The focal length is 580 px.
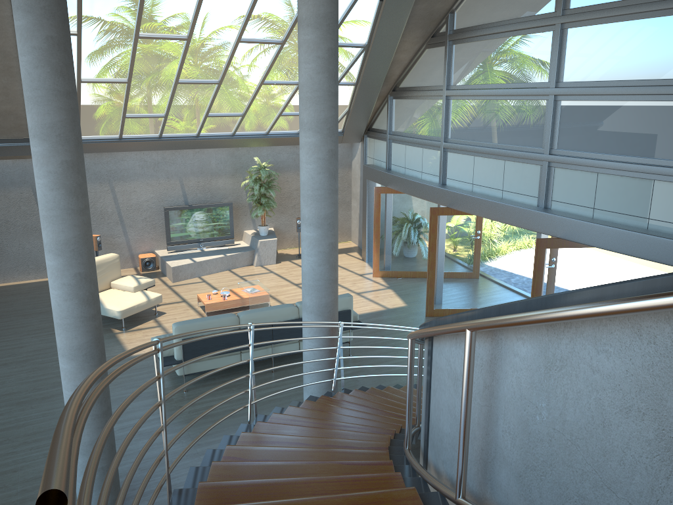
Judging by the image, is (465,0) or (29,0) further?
(465,0)

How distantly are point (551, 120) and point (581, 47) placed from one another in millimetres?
968

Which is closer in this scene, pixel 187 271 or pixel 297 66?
pixel 297 66

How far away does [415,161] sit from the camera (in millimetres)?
11408

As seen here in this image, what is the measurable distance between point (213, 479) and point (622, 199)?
20.1 ft

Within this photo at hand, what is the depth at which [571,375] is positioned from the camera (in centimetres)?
172

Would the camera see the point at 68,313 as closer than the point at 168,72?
Yes

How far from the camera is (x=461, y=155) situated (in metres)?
9.86

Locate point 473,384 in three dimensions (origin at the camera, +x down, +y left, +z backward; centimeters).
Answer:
(54, -56, -237)

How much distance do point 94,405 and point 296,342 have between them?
145 inches

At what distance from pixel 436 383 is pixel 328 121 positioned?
3217 millimetres

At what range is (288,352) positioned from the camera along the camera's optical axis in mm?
5061

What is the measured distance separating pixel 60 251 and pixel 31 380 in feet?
14.0

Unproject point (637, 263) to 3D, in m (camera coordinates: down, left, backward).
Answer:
(0.15, -4.10, -7.93)

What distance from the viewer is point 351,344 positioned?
9.22 meters

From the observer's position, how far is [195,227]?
1342 cm

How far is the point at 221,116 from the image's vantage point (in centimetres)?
1150

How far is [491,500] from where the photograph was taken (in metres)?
2.25

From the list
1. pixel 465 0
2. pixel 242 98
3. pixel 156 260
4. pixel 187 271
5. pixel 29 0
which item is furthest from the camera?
pixel 156 260

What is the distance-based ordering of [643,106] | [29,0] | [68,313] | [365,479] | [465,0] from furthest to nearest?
[465,0] > [643,106] > [68,313] > [29,0] > [365,479]

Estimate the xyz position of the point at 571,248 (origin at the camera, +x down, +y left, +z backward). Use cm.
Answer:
(-5, -314, -779)

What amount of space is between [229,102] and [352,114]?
2.83m

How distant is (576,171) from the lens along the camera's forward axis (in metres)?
7.67
